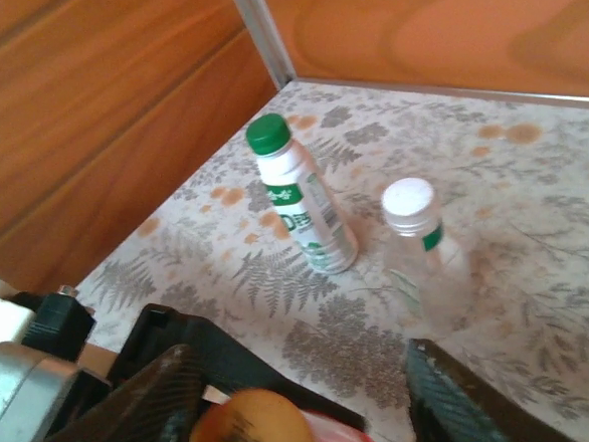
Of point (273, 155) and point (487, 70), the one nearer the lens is point (273, 155).
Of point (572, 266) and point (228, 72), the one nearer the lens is point (572, 266).
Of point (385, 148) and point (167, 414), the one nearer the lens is point (167, 414).
